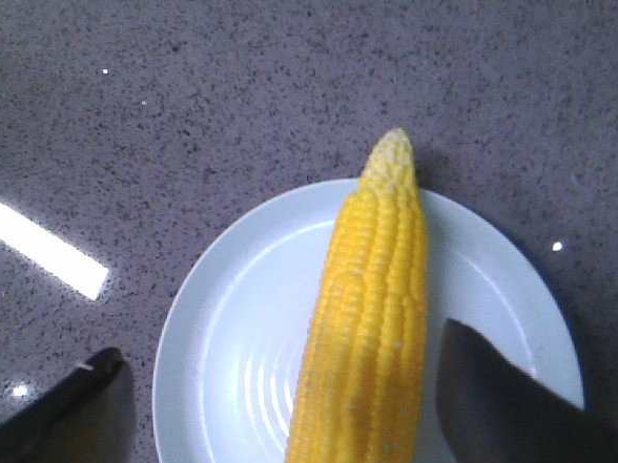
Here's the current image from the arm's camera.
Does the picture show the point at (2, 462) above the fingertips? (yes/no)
No.
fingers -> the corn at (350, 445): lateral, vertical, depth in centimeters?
Right: 2.2 cm, down: 6.0 cm, forward: 4.7 cm.
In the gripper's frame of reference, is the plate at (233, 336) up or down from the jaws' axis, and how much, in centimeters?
Down: 6.5 cm.
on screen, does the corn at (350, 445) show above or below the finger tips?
Below.
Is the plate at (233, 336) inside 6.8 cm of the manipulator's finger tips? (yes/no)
No.
